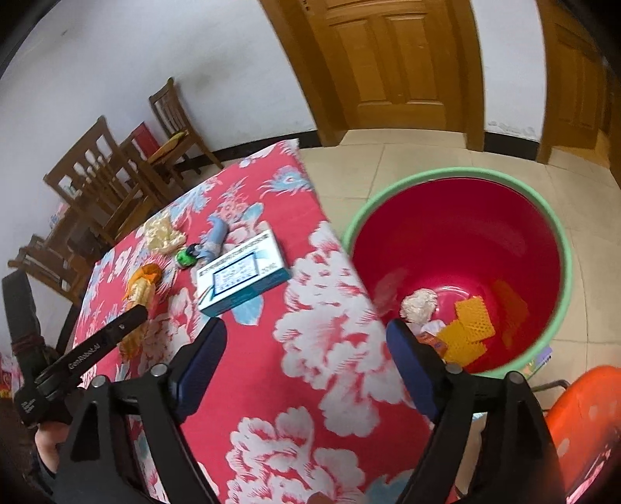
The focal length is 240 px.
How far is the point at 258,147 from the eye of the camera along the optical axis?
5.347 feet

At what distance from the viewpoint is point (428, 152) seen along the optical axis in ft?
3.50

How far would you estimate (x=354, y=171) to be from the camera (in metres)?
1.18

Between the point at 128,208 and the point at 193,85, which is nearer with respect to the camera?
the point at 128,208

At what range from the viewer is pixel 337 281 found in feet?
0.61

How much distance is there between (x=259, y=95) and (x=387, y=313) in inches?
58.13

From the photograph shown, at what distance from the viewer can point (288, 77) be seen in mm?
1072

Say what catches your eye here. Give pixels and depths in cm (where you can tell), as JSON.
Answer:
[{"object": "medicine box", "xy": [243, 271], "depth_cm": 20.1}, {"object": "orange plastic stool", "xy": [582, 419]}]

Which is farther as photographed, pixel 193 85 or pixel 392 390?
pixel 193 85

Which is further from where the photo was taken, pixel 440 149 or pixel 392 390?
pixel 440 149

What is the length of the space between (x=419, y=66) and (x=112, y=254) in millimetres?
1547

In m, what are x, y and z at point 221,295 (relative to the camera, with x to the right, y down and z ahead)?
(-0.075, 0.033, 0.195)

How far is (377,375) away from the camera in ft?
0.44

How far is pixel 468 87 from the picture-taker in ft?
2.36

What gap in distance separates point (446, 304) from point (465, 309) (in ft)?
0.13

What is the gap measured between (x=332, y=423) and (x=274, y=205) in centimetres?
23.5

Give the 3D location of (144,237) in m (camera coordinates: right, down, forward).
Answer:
(-0.317, -0.038, 0.383)

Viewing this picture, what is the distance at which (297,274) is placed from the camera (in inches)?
8.07
